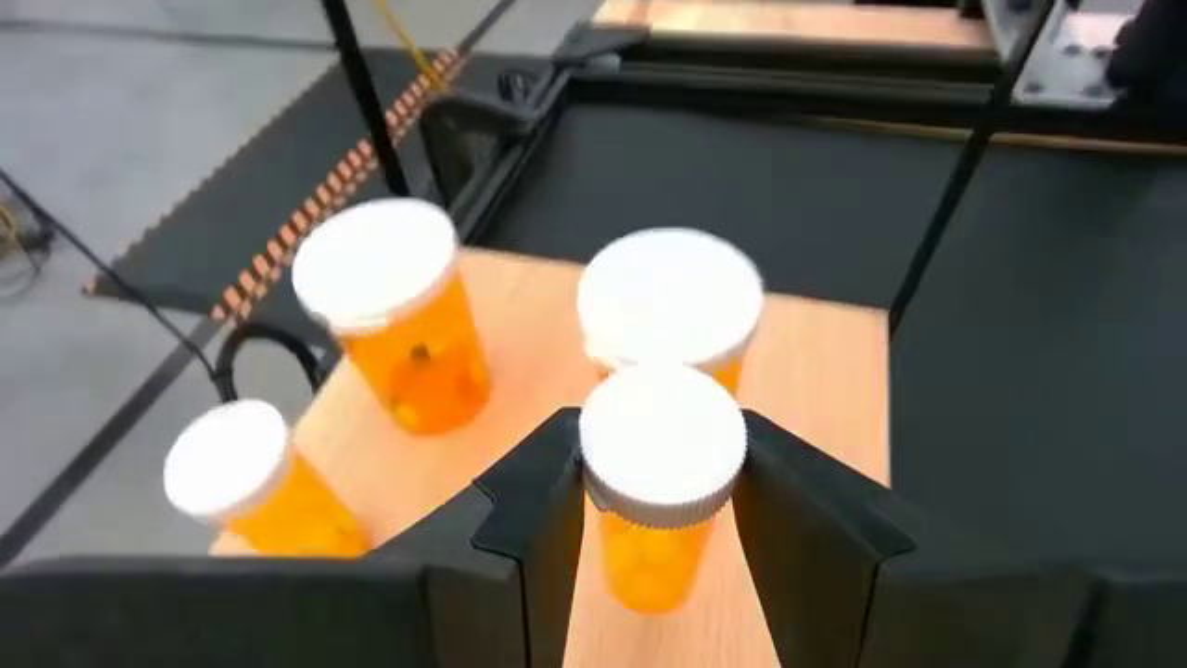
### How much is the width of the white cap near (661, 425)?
About 25 millimeters.

